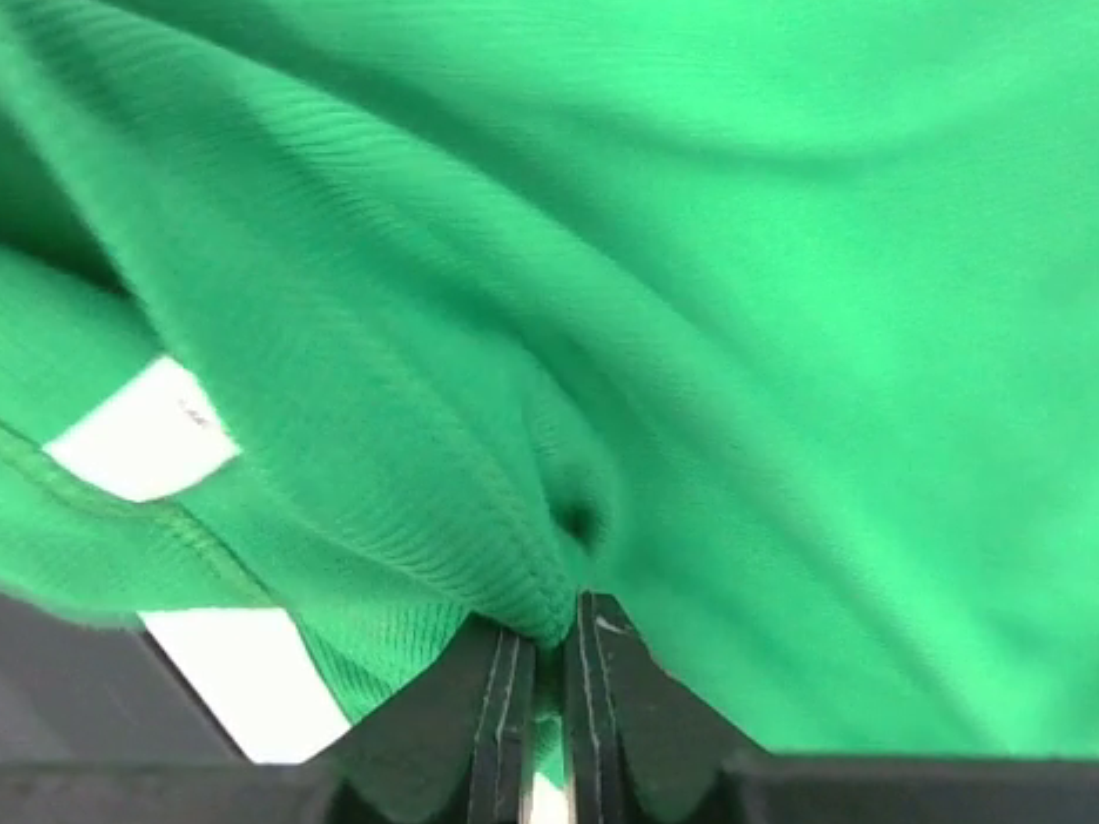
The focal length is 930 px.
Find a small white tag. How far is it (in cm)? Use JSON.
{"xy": [153, 440], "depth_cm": 16.1}
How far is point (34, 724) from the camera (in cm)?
23.6
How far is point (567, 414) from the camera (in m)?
0.17
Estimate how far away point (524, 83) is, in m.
0.16
